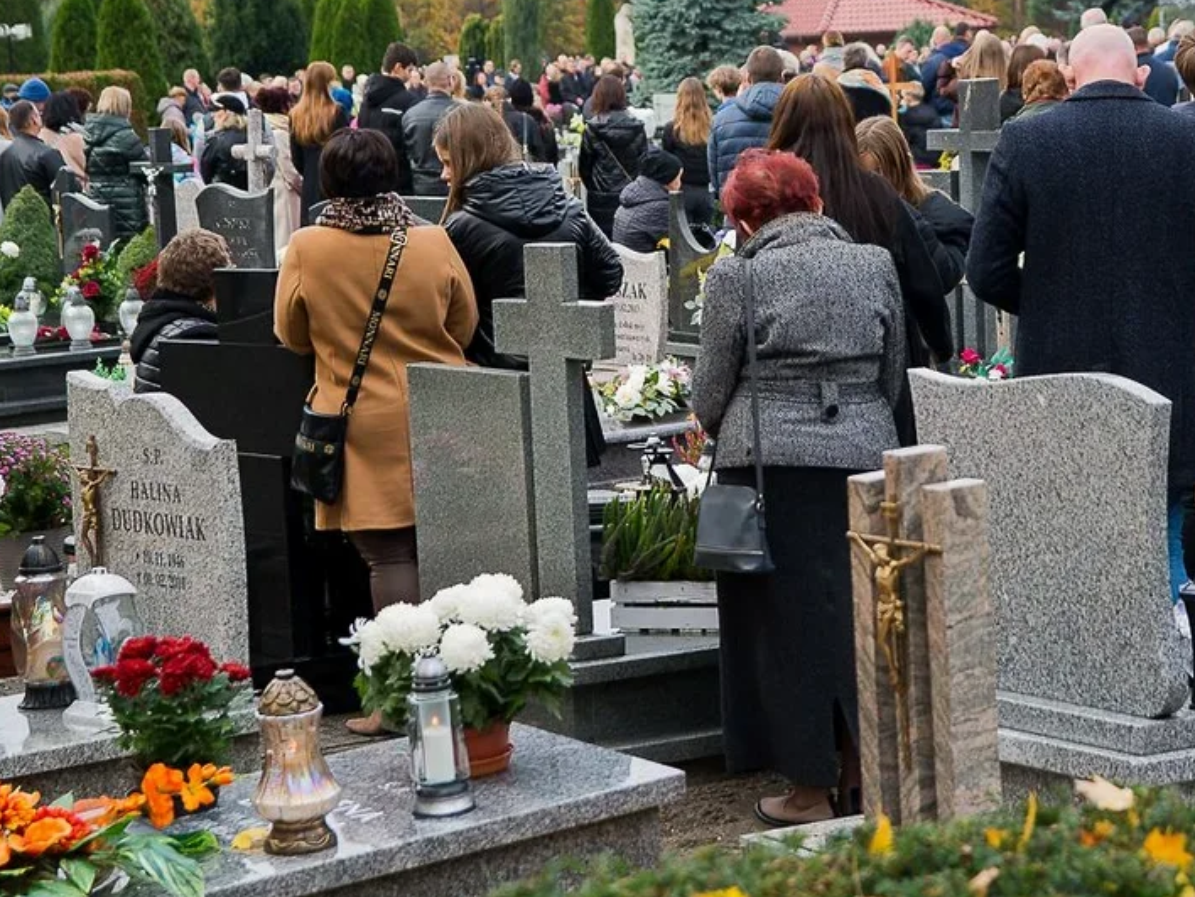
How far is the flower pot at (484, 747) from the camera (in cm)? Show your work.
Edge pixels: (489, 724), (489, 777)
True size: about 12.6 cm
Apparent size = 777 - 724 = 53 px
Focal length: about 2180 px
Distance = focal length * true size / apparent size = 2180 * 12.6 / 53 = 518.3 cm
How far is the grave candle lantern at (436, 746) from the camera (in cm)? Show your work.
Edge pixels: (432, 653), (444, 817)
True size: about 37.3 cm
Apparent size = sqrt((444 - 432)^2 + (817 - 653)^2) = 164 px
Distance = focal length * true size / apparent size = 2180 * 37.3 / 164 = 495.8 cm
